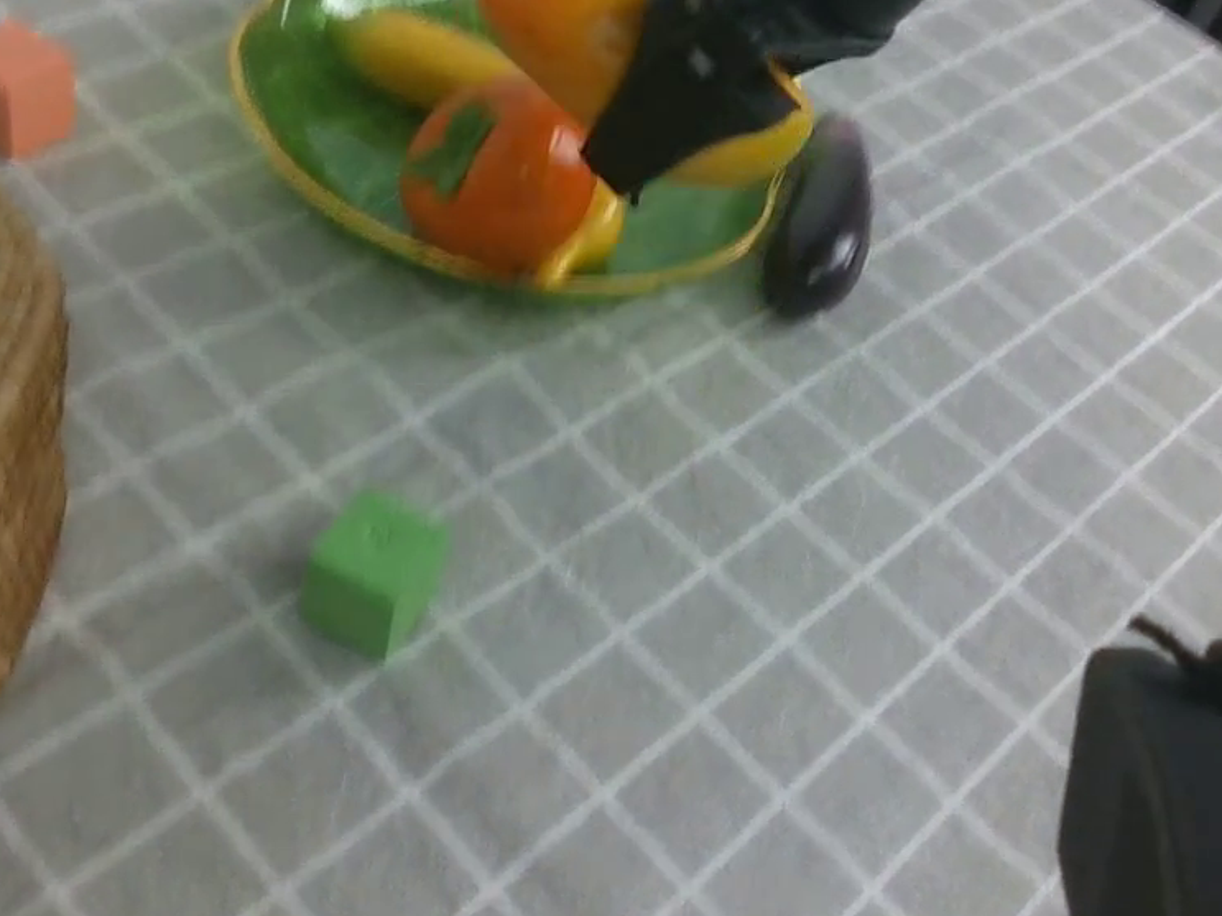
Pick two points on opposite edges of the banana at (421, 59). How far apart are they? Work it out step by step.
Real span ≈ 4.3 cm
Endpoints: (405, 103), (436, 20)
Span in the image = sqrt((436 - 405)^2 + (103 - 20)^2) = 89 px
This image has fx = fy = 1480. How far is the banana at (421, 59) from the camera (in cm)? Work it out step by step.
Depth = focal length * real span / span in the image = 1480 * 4.3 / 89 = 71.5 cm
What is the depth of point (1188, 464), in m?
0.70
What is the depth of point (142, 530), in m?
0.53
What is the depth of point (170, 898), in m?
0.44
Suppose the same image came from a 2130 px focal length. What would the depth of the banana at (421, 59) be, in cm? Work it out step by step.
Depth = focal length * real span / span in the image = 2130 * 4.3 / 89 = 102.9 cm
